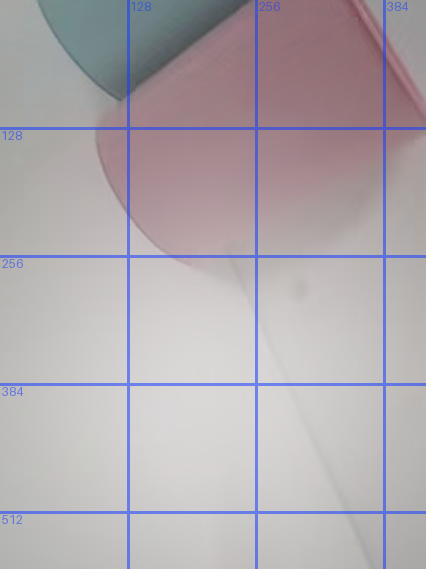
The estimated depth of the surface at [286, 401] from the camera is 61.2 cm.
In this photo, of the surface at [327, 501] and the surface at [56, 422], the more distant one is the surface at [327, 501].
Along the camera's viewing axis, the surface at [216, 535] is 42.9 cm out.
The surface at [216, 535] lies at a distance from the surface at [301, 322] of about 24.6 cm.
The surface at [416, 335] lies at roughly 58.3 cm from the camera.
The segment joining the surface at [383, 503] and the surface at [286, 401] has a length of 11.9 cm.
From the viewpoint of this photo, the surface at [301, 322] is 62.9 cm away.
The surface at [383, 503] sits 59.5 cm from the camera.
